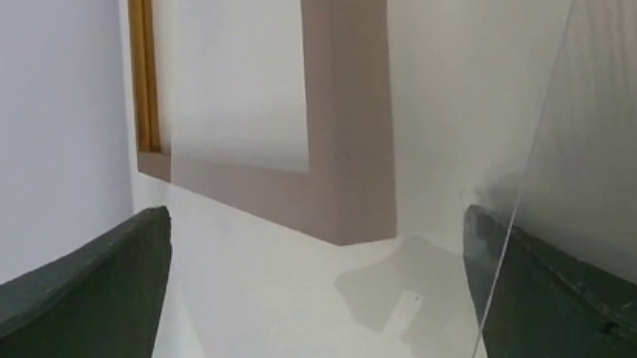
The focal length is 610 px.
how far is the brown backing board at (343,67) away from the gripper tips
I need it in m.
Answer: 0.061m.
